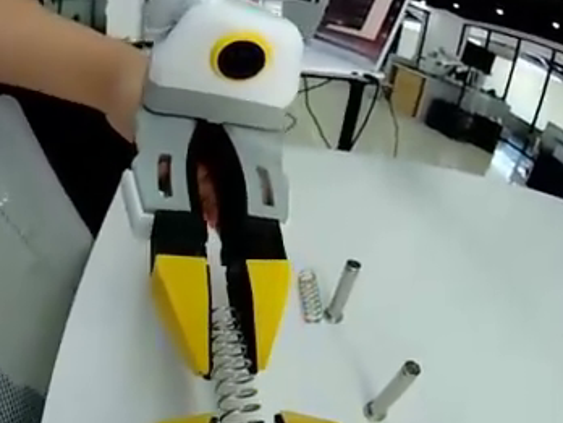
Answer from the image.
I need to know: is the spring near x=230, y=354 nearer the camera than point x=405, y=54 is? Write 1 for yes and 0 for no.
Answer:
1
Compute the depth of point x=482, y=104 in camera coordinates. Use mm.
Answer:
The depth is 4330 mm.
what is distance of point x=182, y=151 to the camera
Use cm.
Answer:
I'd say 16.3 cm.
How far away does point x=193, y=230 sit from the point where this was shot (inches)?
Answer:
The camera is 5.6 in from point x=193, y=230.
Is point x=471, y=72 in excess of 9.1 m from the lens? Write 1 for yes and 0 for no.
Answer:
0
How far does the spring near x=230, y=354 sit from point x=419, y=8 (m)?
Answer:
The distance is about 6.252 m.
